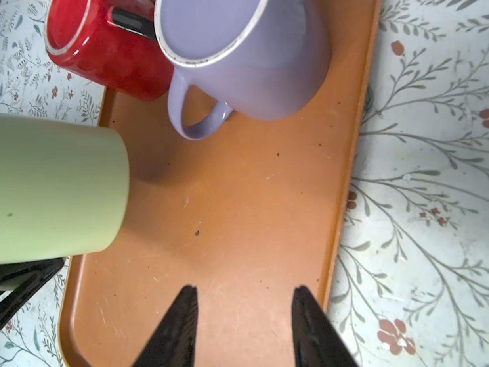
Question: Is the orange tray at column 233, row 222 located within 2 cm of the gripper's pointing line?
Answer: no

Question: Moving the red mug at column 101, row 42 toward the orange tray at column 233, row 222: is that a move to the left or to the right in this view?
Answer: right

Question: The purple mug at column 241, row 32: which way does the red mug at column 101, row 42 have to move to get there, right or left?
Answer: right

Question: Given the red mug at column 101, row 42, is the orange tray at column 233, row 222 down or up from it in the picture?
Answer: down

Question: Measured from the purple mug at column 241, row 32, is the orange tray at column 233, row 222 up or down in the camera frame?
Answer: down

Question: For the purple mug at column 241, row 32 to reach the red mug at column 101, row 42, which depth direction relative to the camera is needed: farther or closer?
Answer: farther

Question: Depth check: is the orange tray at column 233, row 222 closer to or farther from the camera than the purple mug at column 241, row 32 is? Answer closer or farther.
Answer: farther

